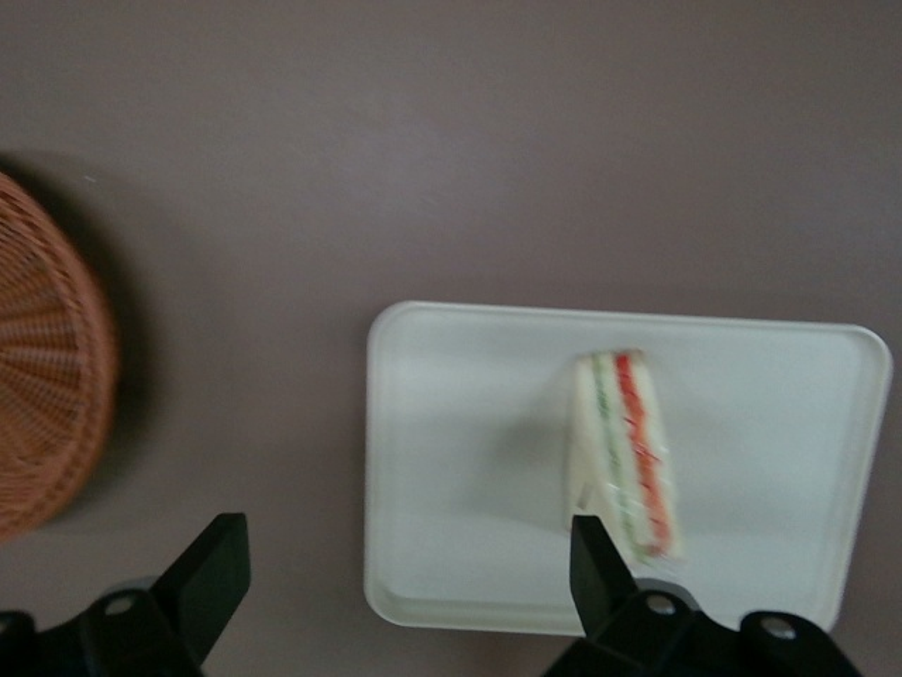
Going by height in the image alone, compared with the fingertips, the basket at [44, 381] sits higher.
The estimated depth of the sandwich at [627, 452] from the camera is 0.354 meters.
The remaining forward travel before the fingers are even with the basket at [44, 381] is 0.241 meters.
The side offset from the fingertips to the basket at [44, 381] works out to 0.290 meters left.
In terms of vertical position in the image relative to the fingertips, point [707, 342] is further up.
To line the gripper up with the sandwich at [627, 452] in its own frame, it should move 0.125 meters right and 0.048 meters down.
